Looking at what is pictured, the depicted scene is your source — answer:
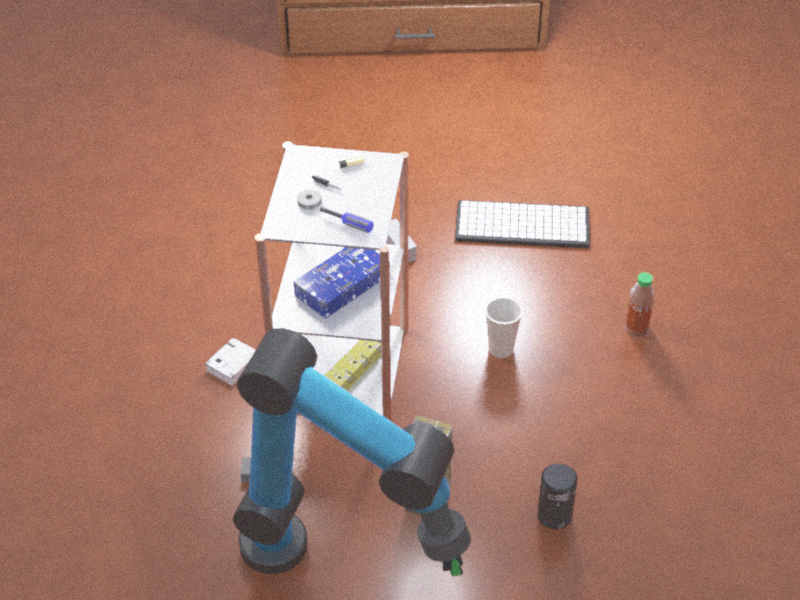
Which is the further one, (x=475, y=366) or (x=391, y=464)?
(x=475, y=366)

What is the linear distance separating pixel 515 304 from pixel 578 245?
33.9 centimetres

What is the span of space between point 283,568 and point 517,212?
107.4 centimetres

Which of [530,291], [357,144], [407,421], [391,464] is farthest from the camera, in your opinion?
[357,144]

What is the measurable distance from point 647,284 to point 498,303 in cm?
30.6

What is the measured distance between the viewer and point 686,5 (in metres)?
3.865

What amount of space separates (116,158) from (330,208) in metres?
1.026

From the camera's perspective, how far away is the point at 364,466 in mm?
2761

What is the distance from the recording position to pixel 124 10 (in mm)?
3857

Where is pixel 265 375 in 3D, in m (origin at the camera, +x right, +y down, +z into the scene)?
(-0.207, 0.116, 2.194)

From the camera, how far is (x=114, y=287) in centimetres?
310.9

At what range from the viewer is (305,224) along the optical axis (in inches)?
100.07

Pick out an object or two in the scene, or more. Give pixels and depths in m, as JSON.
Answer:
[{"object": "can", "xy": [557, 496], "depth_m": 2.579}, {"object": "gear", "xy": [309, 199], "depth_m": 2.571}]

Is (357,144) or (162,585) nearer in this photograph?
(162,585)

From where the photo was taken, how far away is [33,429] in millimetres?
2829

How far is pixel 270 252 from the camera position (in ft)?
10.451

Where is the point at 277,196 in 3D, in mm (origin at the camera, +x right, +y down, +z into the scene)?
(-223, -189, 2595)

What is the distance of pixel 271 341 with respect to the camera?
2248 millimetres
